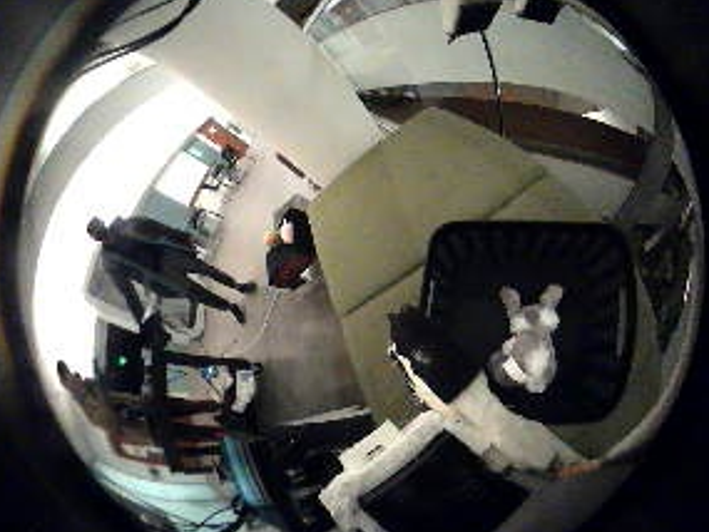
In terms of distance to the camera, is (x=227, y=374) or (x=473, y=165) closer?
(x=473, y=165)

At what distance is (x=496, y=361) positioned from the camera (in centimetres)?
25.8

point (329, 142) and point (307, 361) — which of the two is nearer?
point (329, 142)

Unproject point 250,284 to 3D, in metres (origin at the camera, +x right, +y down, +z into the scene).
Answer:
(-1.085, 0.200, 1.792)

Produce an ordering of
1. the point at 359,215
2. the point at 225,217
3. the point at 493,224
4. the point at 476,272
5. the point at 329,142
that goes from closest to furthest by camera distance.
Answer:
the point at 493,224, the point at 476,272, the point at 359,215, the point at 329,142, the point at 225,217

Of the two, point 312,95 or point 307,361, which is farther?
point 307,361

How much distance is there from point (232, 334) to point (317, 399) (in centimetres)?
141.8

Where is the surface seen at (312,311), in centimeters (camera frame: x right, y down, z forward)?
(-28.4, 31.1, 122.5)

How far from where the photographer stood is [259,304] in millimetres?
1645

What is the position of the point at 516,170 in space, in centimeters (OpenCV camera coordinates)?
(43.1, -25.2, 35.5)

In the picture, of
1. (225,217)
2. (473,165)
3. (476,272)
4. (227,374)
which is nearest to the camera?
(476,272)

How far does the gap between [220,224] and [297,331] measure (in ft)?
14.20

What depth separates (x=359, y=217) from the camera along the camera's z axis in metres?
0.63

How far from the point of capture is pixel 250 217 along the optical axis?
2687mm

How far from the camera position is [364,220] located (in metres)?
0.61

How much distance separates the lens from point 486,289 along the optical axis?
340mm

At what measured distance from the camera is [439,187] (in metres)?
0.48

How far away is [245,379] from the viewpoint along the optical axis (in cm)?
106.8

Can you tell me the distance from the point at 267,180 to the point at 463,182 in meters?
3.31

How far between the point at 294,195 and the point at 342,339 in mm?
1301

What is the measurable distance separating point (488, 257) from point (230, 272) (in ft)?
9.77

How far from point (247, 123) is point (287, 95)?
0.22 meters

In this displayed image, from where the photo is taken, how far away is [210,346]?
2.17 m
